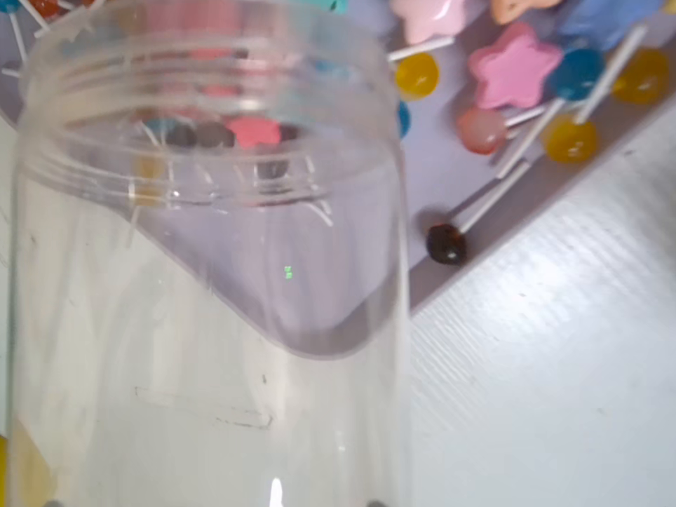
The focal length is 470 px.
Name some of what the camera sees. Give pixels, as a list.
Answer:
- clear jar (207, 320)

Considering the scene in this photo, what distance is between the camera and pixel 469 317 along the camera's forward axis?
8.75 inches

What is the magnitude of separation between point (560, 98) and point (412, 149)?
0.046 m

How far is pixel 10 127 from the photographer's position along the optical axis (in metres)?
0.204

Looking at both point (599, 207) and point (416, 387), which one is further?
point (416, 387)

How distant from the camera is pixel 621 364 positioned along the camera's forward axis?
22.4 centimetres

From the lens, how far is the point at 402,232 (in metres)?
0.207

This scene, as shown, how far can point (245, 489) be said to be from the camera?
6.5 cm

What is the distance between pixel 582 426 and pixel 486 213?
0.108 m

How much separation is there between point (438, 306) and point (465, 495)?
4.39 inches

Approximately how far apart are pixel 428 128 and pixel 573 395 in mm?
129

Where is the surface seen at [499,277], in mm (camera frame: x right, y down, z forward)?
(61, 9, 212)

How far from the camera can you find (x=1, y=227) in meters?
0.232

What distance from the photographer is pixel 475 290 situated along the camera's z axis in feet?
0.709

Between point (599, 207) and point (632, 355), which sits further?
point (632, 355)

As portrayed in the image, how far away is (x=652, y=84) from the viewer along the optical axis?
170 millimetres

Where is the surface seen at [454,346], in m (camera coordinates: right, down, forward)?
(0.049, 0.039, 0.229)

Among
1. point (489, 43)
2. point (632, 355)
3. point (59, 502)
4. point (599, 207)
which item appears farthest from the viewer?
point (632, 355)
